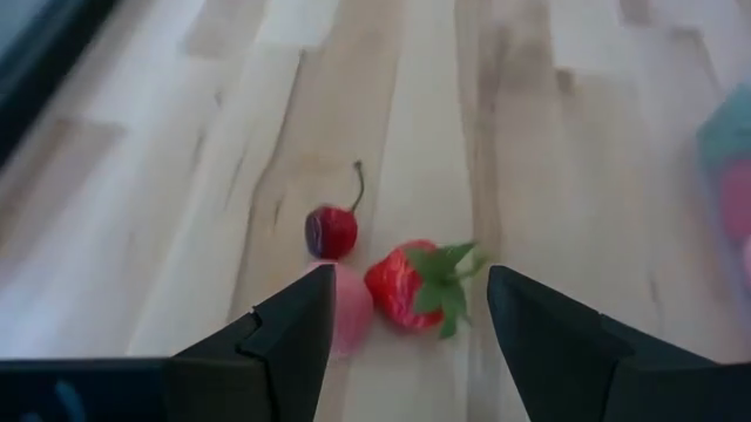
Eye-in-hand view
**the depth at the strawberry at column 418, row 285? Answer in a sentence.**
The strawberry at column 418, row 285 sits about 131 mm away.

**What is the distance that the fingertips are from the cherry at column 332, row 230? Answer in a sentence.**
It's 51 mm.

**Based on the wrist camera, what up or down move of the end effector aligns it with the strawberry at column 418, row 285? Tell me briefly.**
Should be 12 mm down.

